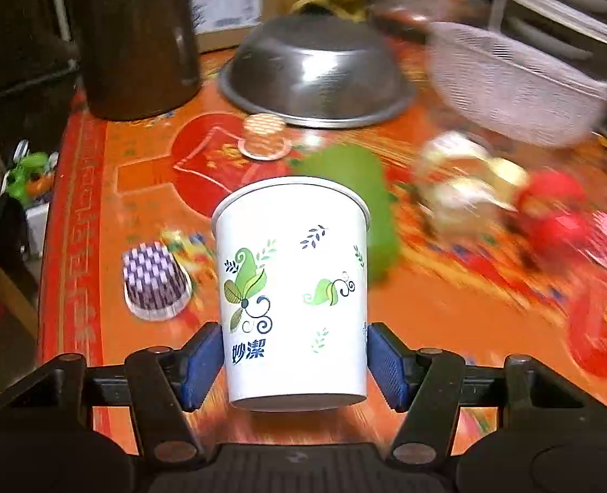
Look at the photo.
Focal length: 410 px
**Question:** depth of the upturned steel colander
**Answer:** roughly 421 mm

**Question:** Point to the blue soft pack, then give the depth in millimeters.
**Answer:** blue soft pack not visible

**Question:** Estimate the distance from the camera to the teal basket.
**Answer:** no teal basket in view

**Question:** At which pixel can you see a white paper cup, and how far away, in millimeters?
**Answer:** (293, 287), 132 mm

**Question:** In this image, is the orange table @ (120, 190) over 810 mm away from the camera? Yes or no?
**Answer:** no

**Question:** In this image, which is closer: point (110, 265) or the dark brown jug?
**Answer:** point (110, 265)

